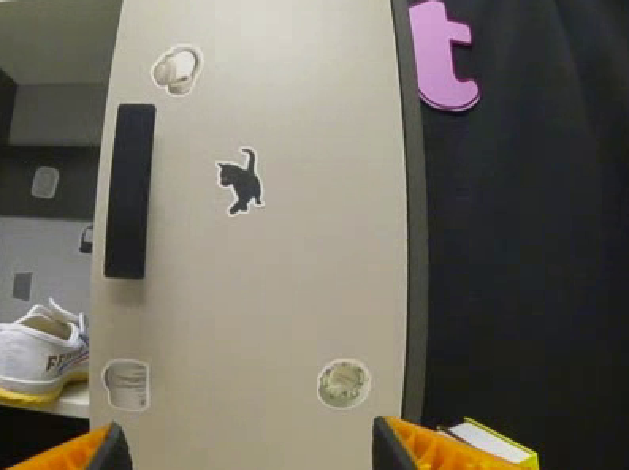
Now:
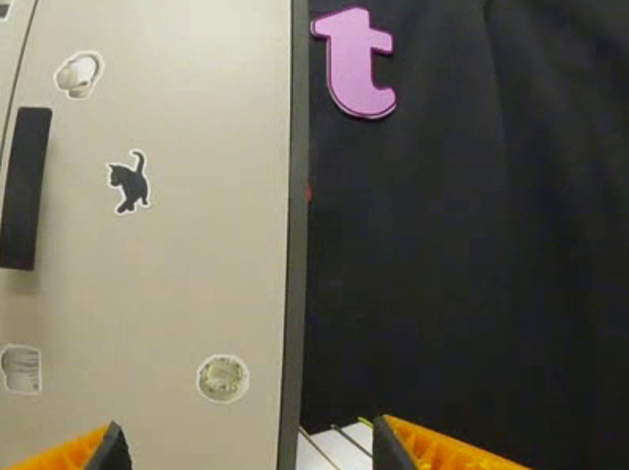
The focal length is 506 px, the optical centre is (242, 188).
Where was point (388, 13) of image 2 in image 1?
[463, 4]
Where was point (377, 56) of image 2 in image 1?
[457, 48]
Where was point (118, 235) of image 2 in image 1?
[231, 237]
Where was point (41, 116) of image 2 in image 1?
[144, 113]
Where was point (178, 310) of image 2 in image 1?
[298, 314]
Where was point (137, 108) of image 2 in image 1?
[240, 103]
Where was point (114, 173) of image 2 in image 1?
[224, 172]
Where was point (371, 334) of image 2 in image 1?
[468, 333]
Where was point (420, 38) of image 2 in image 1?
[498, 28]
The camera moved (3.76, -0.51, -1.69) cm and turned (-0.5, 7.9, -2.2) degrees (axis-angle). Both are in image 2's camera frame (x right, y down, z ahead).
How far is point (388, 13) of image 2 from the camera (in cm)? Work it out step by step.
In image 1: (463, 4)
Lens distortion: too large to triangulate
Depth ≈ 102.5 cm
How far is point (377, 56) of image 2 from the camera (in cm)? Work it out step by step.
In image 1: (457, 48)
Lens distortion: too large to triangulate
Depth ≈ 99.6 cm
